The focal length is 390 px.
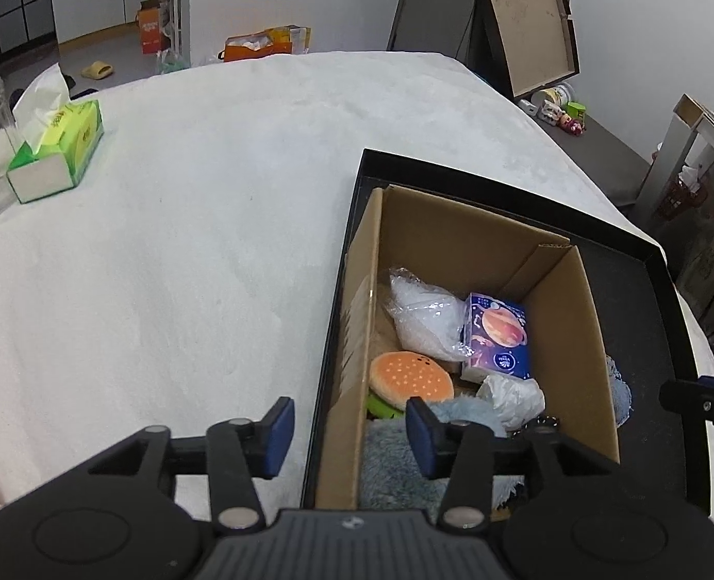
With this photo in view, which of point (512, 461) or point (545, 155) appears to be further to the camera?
point (545, 155)

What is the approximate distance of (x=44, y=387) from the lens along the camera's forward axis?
21.3cm

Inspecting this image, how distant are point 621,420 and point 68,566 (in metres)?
0.381

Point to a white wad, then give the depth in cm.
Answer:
(514, 398), 22.8 cm

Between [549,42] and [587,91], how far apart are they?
0.740ft

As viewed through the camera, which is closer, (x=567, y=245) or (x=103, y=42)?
(x=567, y=245)

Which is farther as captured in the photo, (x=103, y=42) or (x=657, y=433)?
(x=103, y=42)

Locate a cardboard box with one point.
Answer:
(594, 331)

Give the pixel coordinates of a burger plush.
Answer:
(411,378)

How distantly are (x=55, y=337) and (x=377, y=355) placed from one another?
261 mm

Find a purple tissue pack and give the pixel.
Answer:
(498,339)

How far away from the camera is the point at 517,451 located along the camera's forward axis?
8.6 cm

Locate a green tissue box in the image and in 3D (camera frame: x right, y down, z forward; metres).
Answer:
[55,151], at (-0.329, -0.160, 0.304)

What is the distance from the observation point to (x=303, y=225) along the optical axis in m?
0.347

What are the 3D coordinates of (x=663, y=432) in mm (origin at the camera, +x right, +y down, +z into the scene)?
(322, 141, 283)

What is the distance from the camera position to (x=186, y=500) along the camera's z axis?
198 millimetres

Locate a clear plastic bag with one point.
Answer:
[426, 318]

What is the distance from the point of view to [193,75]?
0.511 m

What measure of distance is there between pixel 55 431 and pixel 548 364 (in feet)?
1.186

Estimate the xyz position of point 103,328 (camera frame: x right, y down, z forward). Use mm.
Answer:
(-199, 27, 253)

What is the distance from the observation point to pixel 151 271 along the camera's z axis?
0.955ft

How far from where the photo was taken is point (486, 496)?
0.209 ft

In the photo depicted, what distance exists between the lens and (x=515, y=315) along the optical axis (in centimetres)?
28.5
